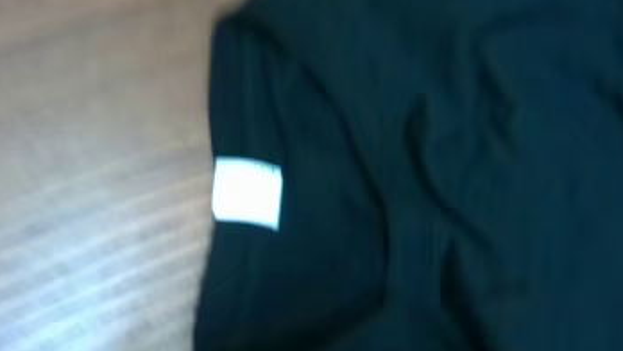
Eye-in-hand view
Does point x=133, y=289 fall at a range of less than 10cm from the camera? Answer in JSON.
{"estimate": false}
How far away from the viewer does point x=187, y=8 sit, in cm? Answer in JSON.
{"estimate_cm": 29.8}
is the camera less than 16cm away from point x=425, y=140
Answer in JSON.
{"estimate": false}
What distance separates point x=133, y=289 from point x=394, y=83, in cm? Answer in JSON.
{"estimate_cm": 16.5}
Who is nearer to the camera, point x=43, y=228 or point x=394, y=83? Answer in JSON.
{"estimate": "point x=43, y=228"}
Range to point x=537, y=271, in cm? Answer in JSON.
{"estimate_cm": 30.1}
Please tell me the depth of point x=34, y=256 as seen from the camera. Answer in cm. Answer in JSON.
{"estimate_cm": 24.7}
